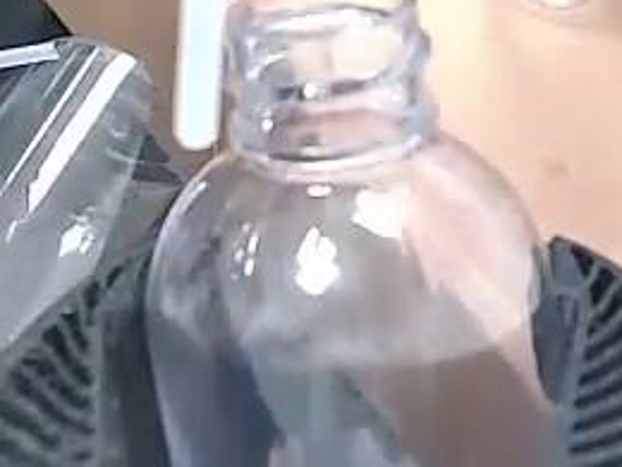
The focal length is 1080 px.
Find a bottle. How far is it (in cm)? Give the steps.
Location: (345, 295)
Edge pixels: (149, 328), (534, 328)
Apparent size = 534 − 149 = 385 px
Physical size ≈ 3.8 cm
Distance = focal length × physical size / apparent size = 1080 × 3.8 / 385 = 10.7 cm
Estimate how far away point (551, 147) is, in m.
0.26
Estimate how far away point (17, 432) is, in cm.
9.5
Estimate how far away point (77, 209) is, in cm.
18.8
